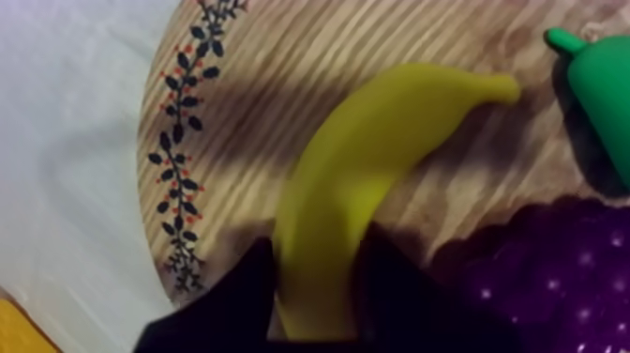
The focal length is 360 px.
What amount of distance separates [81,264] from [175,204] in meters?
0.106

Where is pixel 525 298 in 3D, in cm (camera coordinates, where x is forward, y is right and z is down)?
(10.9, 7.6, 4.3)

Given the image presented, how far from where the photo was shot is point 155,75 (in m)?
0.153

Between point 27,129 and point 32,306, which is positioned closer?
point 27,129

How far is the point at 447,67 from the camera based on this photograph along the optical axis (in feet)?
0.434

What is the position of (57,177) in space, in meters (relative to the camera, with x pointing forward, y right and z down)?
(0.192, -0.166, -0.001)

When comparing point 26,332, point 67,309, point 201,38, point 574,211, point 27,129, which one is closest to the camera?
point 574,211

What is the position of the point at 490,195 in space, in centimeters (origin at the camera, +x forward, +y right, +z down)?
(14.7, 7.8, 0.7)

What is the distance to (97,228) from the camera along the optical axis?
0.191 metres

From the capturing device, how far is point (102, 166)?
0.182 m

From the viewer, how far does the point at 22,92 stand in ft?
0.614

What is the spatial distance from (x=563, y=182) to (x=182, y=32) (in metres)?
0.188

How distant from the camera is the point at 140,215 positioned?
18.2 centimetres

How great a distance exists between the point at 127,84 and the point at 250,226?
101 millimetres

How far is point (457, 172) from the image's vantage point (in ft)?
0.488

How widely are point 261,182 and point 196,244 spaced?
4.6 centimetres

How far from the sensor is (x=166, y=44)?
15.0 centimetres

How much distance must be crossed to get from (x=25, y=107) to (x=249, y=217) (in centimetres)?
18.5

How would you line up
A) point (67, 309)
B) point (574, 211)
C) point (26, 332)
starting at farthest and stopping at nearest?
point (26, 332), point (67, 309), point (574, 211)

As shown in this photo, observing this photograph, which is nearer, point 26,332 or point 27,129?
point 27,129

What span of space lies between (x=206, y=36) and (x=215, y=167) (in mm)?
60

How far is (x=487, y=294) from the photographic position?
0.384ft

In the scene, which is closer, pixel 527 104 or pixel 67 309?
pixel 527 104
